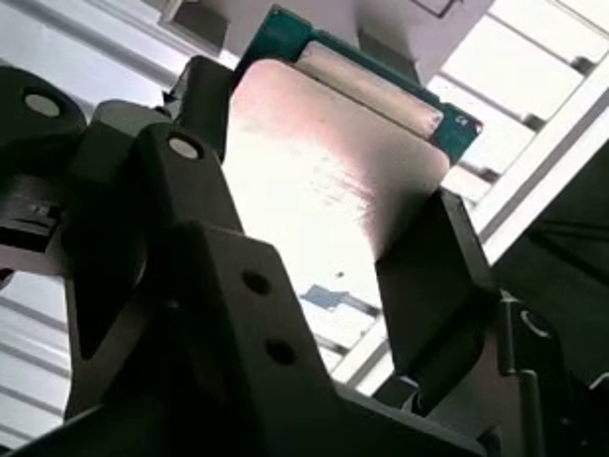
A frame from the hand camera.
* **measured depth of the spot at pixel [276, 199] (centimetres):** 14.8
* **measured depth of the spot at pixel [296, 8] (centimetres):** 39.2
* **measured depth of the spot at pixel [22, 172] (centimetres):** 9.9
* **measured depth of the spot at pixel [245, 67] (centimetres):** 13.4
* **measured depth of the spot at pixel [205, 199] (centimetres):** 10.1
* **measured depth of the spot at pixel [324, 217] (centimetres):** 15.1
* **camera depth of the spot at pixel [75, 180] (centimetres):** 10.4
